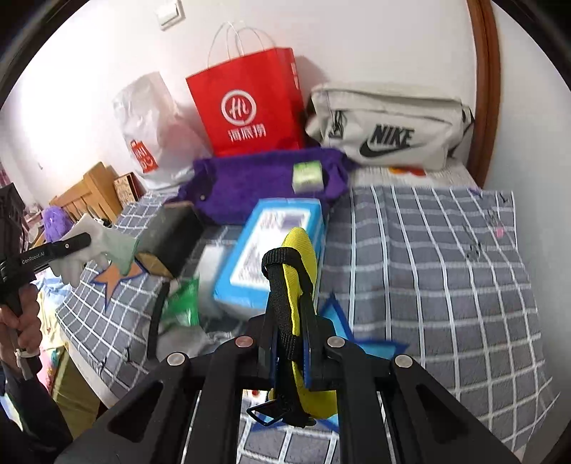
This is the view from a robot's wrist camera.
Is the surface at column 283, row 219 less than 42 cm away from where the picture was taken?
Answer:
Yes.
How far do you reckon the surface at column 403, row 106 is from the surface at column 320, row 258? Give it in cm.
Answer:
34.6 cm.
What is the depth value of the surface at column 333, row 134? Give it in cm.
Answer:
41.2 cm.
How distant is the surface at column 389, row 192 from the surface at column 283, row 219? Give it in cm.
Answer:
21.5 cm.
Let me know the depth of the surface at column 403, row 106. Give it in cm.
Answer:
33.0 cm.
